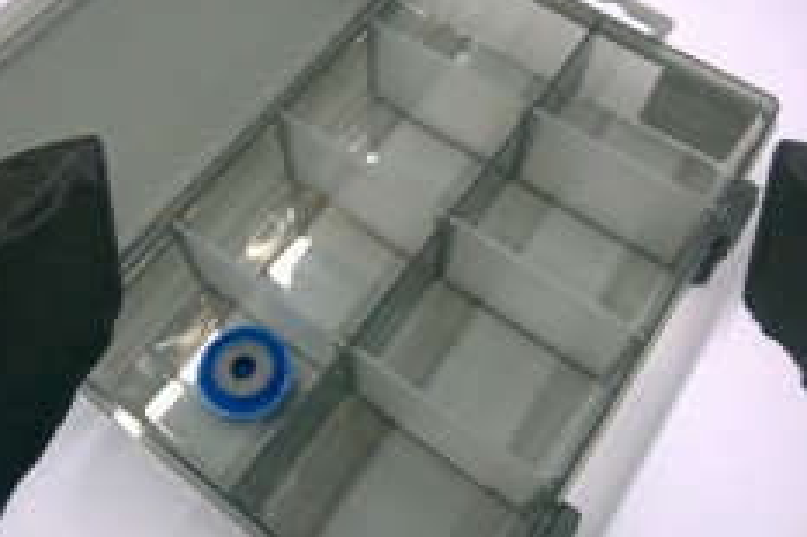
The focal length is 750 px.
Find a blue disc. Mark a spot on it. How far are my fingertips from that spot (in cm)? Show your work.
Where the fingertips would meet: pixel (414, 175), depth ≈ 10.8 cm
Blue disc: pixel (244, 372), depth ≈ 23.6 cm
Forward = object depth - fingertip depth = 23.6 - 10.8 = 12.8 cm
Right of the fingertips ≈ -4.8 cm
Down from the fingertips ≈ 5.6 cm
Total distance = √(forward² + right² + down²) = √(12.8² + (-4.8)² + 5.6²) = 14.8 cm
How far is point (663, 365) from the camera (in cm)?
24.2
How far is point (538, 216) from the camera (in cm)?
26.8
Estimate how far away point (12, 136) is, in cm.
28.0
